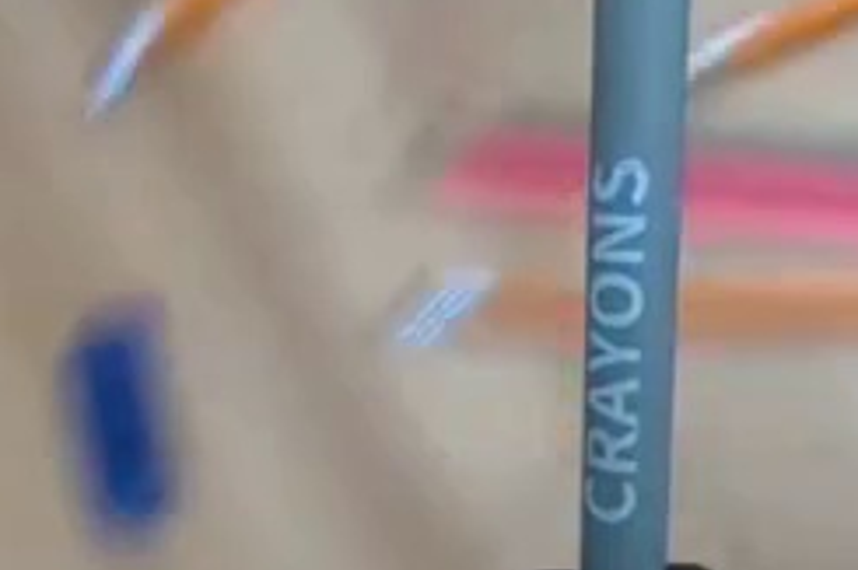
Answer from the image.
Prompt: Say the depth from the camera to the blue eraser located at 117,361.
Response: Estimated at 26.9 centimetres.

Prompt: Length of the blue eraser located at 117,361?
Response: Best guess, 5.4 centimetres.

